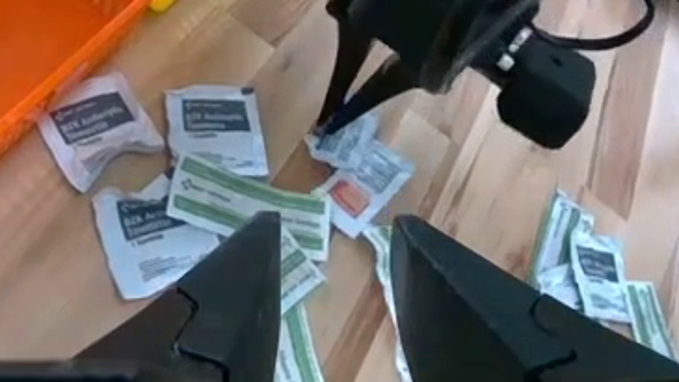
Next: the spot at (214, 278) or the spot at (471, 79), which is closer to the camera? The spot at (214, 278).
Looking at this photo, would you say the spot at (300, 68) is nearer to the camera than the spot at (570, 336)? Nope.
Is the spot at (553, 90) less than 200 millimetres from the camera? Nope.
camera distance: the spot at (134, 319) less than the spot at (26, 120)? Yep.
